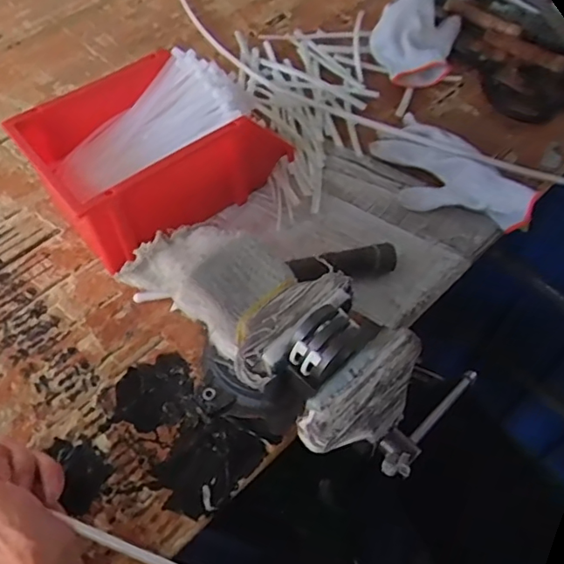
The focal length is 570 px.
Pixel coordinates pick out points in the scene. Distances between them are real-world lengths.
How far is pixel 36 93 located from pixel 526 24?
0.731 m

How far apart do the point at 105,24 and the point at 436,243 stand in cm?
60.2

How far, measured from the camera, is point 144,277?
18.99 inches

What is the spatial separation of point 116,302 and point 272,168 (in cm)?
22.4

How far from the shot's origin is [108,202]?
0.493m

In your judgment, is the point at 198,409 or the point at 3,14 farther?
the point at 3,14

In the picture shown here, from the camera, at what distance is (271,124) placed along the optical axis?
700 millimetres

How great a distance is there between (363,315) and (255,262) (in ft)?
0.522

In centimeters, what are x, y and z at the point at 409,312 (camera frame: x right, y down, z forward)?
(12.7, 3.0, 56.9)

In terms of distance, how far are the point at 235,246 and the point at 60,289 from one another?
8.59 inches

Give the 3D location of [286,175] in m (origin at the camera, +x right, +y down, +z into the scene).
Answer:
(0.005, -0.121, 0.647)

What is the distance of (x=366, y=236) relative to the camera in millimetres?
616

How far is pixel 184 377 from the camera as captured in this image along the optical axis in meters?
0.522

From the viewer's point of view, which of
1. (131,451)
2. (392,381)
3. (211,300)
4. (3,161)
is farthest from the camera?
(3,161)

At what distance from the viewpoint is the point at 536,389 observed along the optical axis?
45.64 inches

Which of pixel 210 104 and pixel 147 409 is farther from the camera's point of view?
pixel 210 104

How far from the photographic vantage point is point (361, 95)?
0.739 meters

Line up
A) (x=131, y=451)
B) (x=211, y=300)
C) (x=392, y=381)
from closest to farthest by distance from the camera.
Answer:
(x=392, y=381) → (x=211, y=300) → (x=131, y=451)

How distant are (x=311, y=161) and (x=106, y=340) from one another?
1.043 ft

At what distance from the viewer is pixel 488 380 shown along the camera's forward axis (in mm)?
1157

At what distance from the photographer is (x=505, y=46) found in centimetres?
84.4

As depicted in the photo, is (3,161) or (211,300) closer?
(211,300)

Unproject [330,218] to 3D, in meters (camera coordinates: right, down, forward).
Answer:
(0.053, -0.070, 0.625)
